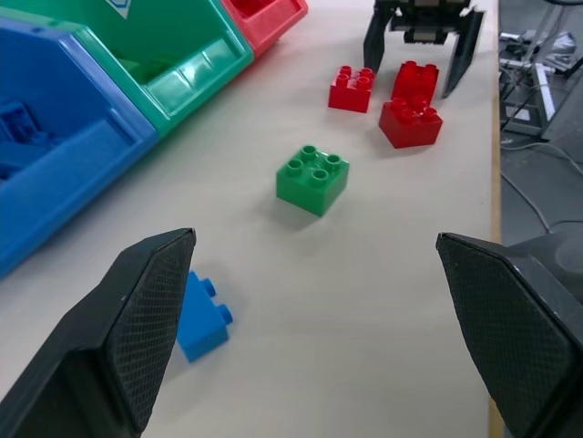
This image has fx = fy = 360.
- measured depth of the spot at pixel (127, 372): 62 mm
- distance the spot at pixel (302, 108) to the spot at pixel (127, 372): 260 mm
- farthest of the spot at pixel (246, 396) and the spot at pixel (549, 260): The spot at pixel (549, 260)
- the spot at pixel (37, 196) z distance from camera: 163 mm
